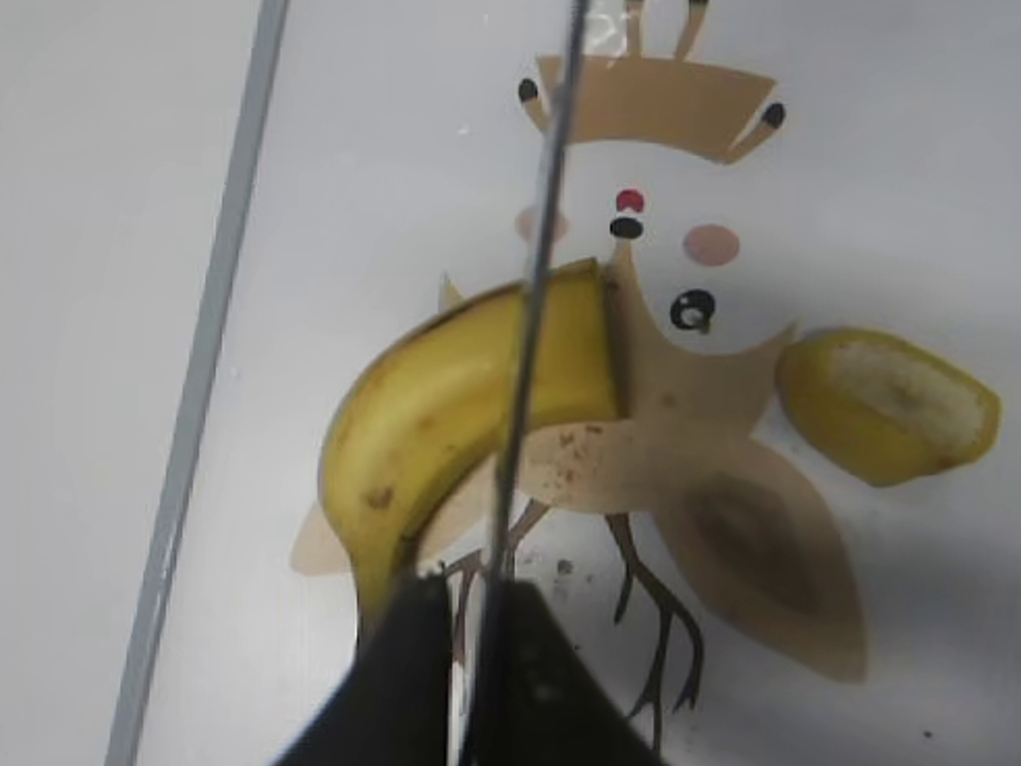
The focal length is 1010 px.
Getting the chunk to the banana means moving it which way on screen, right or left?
left

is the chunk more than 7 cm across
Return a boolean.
false

